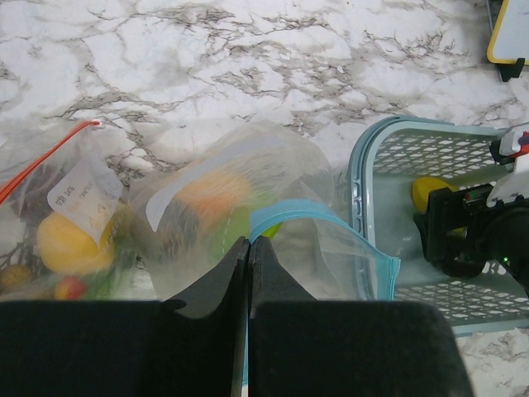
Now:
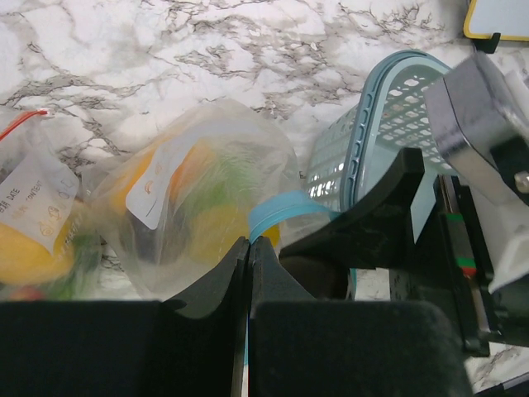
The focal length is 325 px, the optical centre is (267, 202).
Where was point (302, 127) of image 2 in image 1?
[327, 144]
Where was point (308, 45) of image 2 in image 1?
[335, 68]
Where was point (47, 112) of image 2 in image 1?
[99, 123]
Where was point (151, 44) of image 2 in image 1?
[191, 65]
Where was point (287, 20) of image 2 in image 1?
[315, 45]
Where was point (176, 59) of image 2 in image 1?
[213, 79]
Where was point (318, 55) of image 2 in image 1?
[344, 77]
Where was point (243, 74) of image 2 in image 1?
[273, 94]
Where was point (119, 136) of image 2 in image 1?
[158, 147]
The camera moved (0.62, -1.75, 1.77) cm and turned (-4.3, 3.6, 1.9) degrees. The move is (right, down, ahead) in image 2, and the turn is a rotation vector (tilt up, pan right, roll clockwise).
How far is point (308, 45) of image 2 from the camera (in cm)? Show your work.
Match in image 1: (335, 68)
Lens distortion: small
Corrected for the turn = (335, 68) rotated by (4.3, -3.6, -1.9) degrees = (311, 38)
Parallax in y = 38 - 45 = -7 px, too small to triangulate
Depth by eye ≈ 45.0 cm
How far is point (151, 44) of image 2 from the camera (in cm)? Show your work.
Match in image 1: (191, 65)
Lens distortion: small
Corrected for the turn = (191, 65) rotated by (4.3, -3.6, -1.9) degrees = (161, 36)
Parallax in x = 161 - 151 = 10 px
Pixels from centre = 161 - 267 = -106 px
Depth = (focal length * move right - pixels from centre * move ahead) / parallax = (325 * 0.62 - (-106) * 1.77) / 10 = (201.5 - (-187.62)) / 10 = 389.12 / 10 = 38.9 cm
